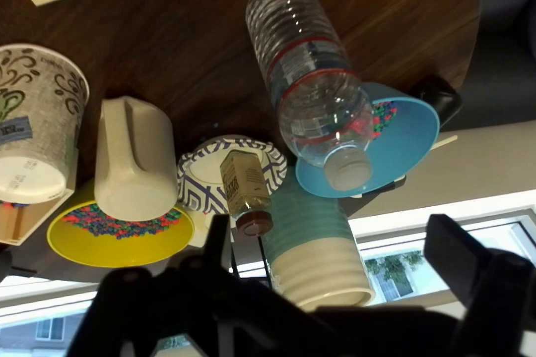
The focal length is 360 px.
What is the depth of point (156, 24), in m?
0.325
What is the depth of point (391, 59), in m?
0.410
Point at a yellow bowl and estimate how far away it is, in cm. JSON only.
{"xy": [119, 242], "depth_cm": 53.5}
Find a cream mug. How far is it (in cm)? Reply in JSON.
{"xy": [134, 158], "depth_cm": 34.5}
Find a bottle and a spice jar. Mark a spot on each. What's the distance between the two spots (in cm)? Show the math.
Bottle: pixel (316, 94), depth ~ 24.7 cm
Spice jar: pixel (247, 190), depth ~ 41.5 cm
Offset across the image ~ 8.8 cm
Depth offset = 41.5 - 24.7 = 16.8 cm
Total distance = sqrt(offset across the image**2 + depth offset**2) = sqrt(8.8**2 + 16.8**2) = 19.0 cm
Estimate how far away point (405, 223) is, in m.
1.130
